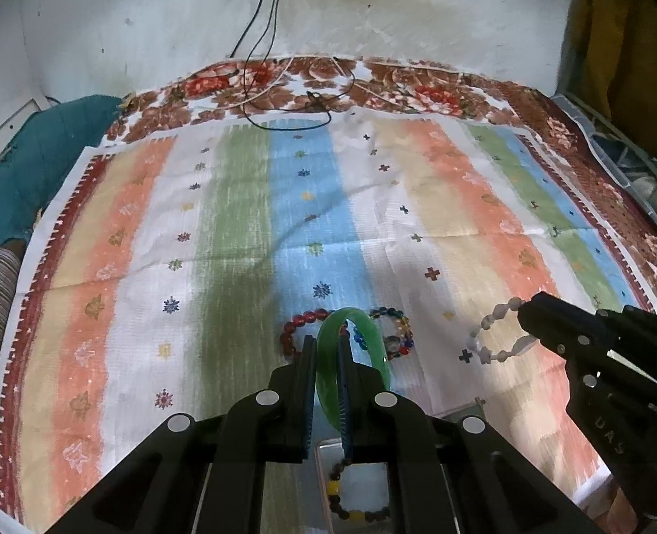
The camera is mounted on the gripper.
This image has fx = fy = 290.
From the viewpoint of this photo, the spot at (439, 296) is 328 millimeters away.
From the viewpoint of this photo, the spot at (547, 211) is 465 millimeters away.
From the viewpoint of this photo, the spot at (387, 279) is 341 millimeters away.
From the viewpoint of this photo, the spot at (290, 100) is 648 millimeters away.
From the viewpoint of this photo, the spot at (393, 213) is 408 millimeters away.
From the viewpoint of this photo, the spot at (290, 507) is 184 millimeters away.
